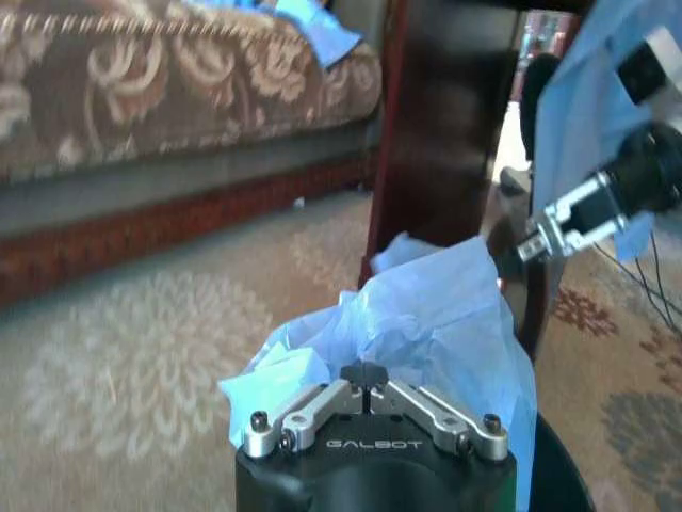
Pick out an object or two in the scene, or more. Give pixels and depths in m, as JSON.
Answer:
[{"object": "garbage bag", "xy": [426, 319], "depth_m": 0.238}]

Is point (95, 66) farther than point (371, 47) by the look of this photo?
No

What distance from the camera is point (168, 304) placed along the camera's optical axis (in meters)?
0.80

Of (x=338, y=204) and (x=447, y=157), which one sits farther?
(x=338, y=204)

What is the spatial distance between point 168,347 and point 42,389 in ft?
0.65

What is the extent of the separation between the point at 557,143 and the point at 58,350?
3.160 ft

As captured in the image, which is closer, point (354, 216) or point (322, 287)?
point (322, 287)

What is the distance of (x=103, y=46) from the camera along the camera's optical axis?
1.896 ft

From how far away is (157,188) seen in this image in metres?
0.77

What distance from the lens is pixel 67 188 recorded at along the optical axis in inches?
24.90

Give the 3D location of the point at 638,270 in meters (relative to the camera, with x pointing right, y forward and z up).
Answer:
(1.146, 1.355, -0.032)

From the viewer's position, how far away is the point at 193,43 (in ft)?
2.30

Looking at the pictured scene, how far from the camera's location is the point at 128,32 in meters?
0.61

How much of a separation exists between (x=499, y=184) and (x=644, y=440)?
3.970 ft

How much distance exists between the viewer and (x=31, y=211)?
60.4cm

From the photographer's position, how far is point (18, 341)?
0.65 m

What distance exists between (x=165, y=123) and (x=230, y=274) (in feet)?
1.11

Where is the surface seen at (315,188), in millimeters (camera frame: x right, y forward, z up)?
(-108, 1220, 188)
